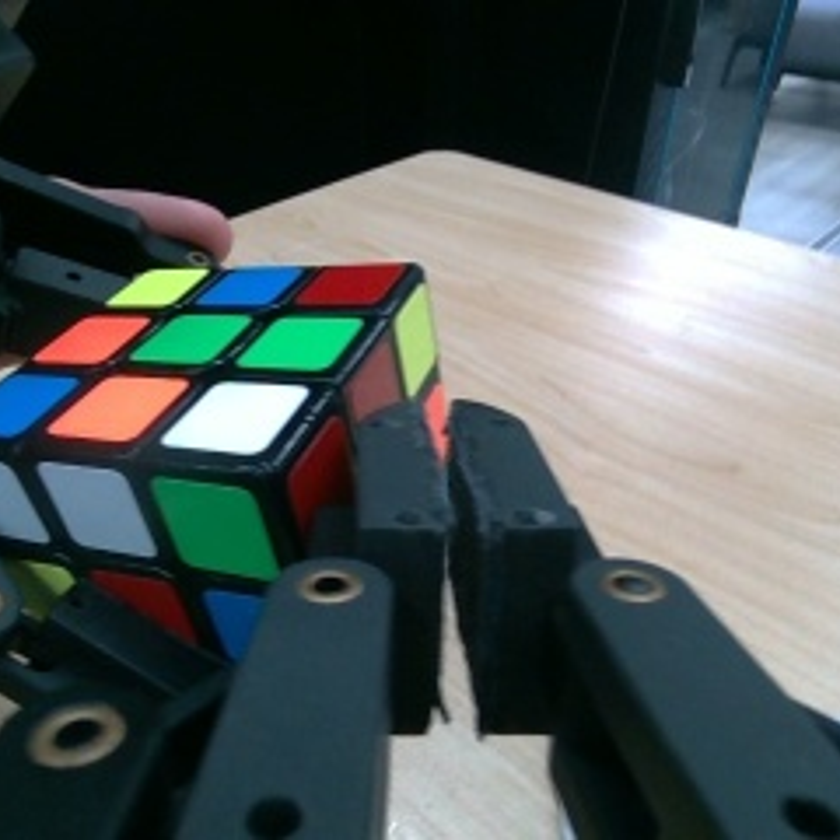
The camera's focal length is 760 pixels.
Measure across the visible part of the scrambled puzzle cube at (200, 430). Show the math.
True size ≈ 7.1 cm
Opposite edges: (55, 576), (364, 267)
Size in pixels = sqrt((364 - 55)^2 + (576 - 267)^2) = 437 px
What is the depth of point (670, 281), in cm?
45.0
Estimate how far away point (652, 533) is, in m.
0.285
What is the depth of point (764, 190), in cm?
237.3
